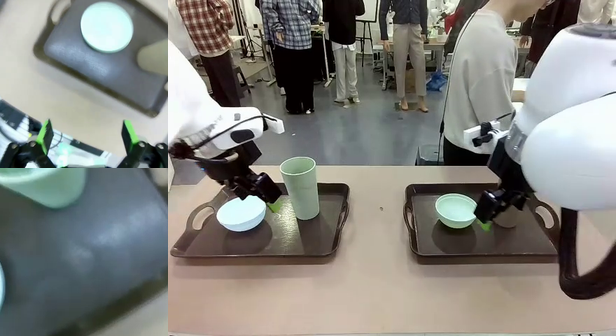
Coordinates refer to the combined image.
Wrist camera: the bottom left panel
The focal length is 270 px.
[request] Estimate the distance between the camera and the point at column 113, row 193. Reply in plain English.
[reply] Estimated at 310 mm.
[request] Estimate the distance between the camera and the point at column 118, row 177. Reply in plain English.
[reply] Estimated at 310 mm.
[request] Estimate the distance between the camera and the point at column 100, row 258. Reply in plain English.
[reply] Estimated at 309 mm.
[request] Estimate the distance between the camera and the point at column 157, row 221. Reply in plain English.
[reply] Estimated at 313 mm.
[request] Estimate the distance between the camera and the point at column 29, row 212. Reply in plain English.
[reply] Estimated at 302 mm.
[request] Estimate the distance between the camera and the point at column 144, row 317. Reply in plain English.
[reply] Estimated at 320 mm.
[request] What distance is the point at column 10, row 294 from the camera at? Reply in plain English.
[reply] Approximately 302 mm.
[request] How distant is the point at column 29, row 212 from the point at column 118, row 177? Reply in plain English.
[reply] About 112 mm apart.
